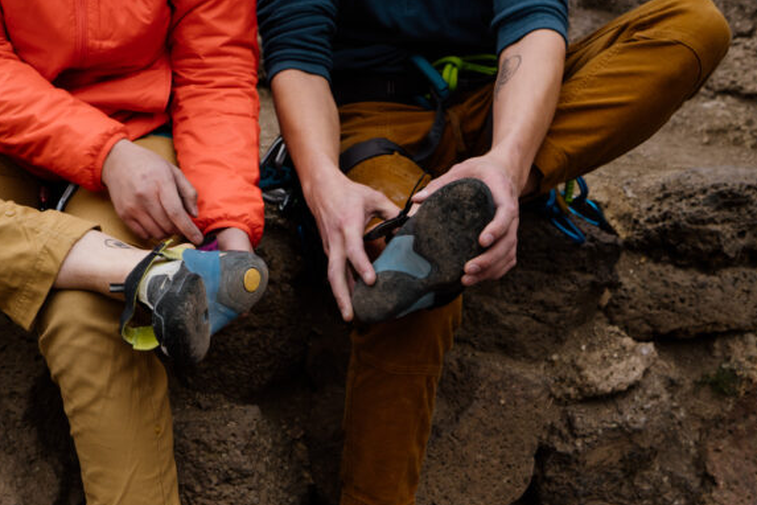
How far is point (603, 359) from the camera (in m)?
2.51
